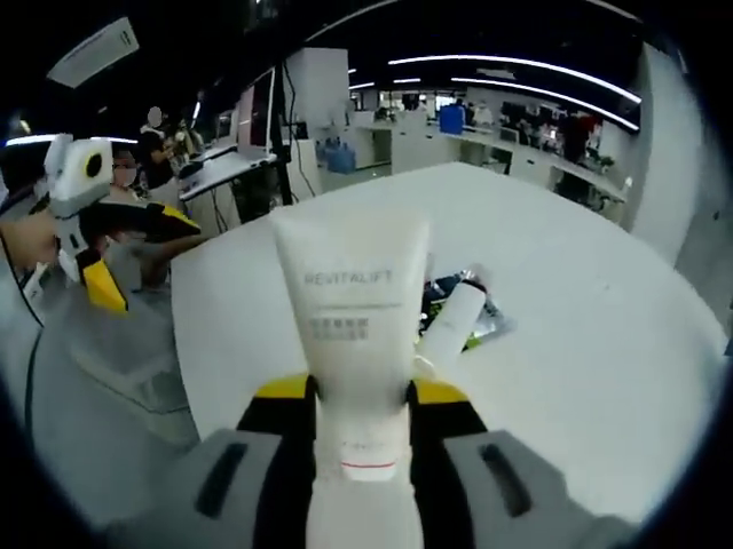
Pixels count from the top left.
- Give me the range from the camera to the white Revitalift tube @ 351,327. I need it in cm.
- 9.3 cm
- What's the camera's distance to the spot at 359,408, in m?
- 0.105 m
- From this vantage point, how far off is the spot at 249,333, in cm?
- 27.0 cm
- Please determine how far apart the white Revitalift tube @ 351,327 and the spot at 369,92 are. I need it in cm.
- 617.4 cm
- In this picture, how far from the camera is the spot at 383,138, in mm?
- 3471 mm
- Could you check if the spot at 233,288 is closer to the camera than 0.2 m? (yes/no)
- no
